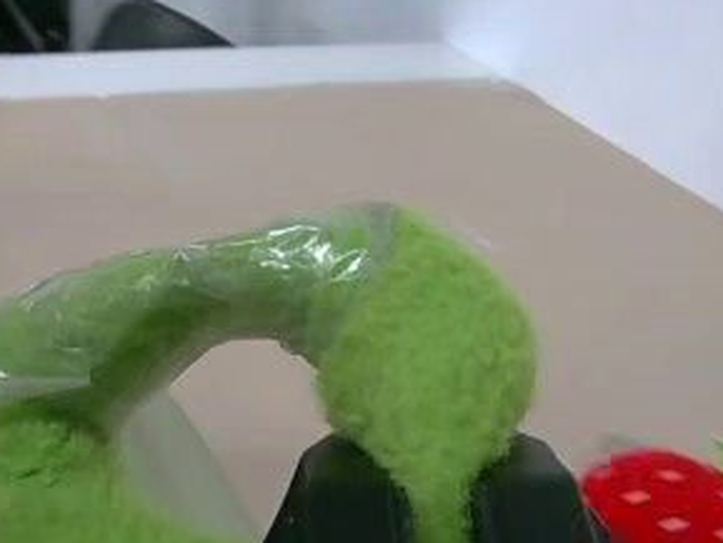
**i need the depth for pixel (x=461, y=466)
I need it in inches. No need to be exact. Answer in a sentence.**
Relative to the camera, pixel (x=461, y=466) sits at a depth of 3 in.

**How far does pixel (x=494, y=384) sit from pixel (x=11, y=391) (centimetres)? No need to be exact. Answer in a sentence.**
The distance separating pixel (x=11, y=391) and pixel (x=494, y=384) is roughly 5 cm.

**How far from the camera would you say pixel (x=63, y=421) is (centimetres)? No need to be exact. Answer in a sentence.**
The estimated depth of pixel (x=63, y=421) from the camera is 10 cm.

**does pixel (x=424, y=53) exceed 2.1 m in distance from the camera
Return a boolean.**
false

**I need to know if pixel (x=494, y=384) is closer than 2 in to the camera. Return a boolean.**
false

